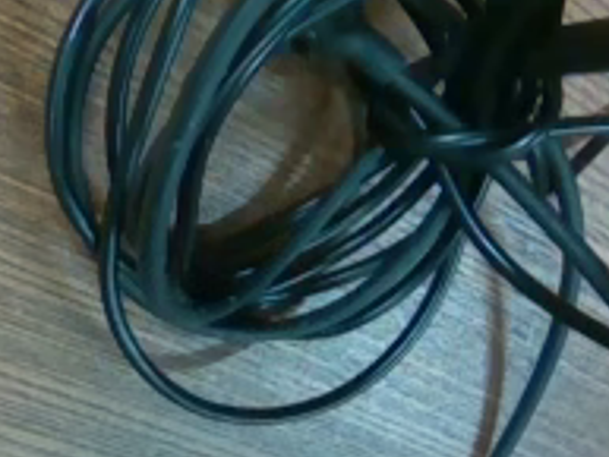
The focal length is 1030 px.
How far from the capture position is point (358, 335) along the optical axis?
232mm

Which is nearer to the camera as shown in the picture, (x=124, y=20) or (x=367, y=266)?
(x=124, y=20)

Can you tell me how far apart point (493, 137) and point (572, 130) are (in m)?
0.015

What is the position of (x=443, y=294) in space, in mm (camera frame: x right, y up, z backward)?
(28, -15, -233)

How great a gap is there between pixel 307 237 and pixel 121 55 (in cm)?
5.6

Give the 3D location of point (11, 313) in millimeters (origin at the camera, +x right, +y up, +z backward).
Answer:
(-56, -16, -191)

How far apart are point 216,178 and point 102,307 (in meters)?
0.034

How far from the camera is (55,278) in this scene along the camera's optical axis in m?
0.194

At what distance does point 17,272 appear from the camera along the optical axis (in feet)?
0.622

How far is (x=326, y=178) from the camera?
0.714ft

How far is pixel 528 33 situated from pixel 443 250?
47 mm

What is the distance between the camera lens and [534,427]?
0.268 metres

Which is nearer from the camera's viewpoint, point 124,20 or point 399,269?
point 124,20

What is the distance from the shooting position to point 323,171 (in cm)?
21.7

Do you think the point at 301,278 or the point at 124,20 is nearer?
the point at 124,20

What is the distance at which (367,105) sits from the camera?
0.199m

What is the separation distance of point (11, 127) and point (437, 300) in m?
0.101

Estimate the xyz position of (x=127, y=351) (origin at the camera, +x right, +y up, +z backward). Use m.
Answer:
(-0.033, -0.023, -0.192)

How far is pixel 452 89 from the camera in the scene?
197 mm

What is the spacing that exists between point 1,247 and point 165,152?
0.058m

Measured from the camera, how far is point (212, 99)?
145mm
